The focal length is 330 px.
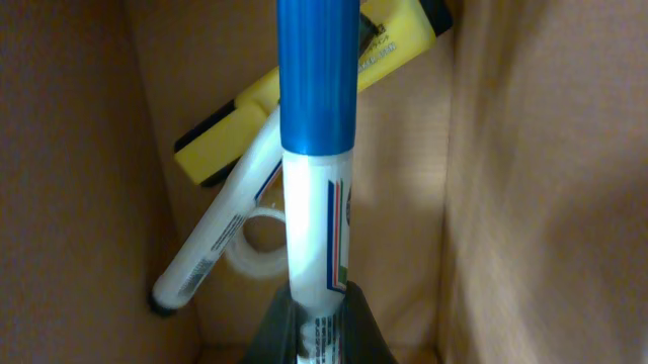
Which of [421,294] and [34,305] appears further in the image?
[421,294]

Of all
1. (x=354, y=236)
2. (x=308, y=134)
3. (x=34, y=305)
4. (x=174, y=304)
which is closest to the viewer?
(x=308, y=134)

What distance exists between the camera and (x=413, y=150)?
5.73 inches

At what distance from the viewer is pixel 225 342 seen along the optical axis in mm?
185

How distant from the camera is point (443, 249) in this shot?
0.158 metres

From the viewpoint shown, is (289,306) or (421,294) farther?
(421,294)

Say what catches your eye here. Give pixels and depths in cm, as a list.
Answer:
- yellow highlighter [228,127]: 13.0 cm
- blue-capped marker [318,101]: 5.8 cm
- white marker [222,232]: 12.7 cm

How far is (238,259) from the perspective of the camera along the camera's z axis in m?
0.159

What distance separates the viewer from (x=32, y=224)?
92mm

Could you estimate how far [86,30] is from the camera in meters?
0.112

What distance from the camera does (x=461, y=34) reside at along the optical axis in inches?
4.90

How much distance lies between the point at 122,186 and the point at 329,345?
3.96 inches

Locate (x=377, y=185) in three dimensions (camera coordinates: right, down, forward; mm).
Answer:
(26, 2, 152)

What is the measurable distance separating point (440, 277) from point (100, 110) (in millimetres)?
164

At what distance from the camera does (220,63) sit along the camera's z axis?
0.450ft

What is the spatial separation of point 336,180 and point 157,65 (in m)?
0.114

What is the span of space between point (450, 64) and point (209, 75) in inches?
3.95

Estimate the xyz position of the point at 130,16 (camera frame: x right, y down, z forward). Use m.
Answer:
(-0.077, -0.067, 0.132)
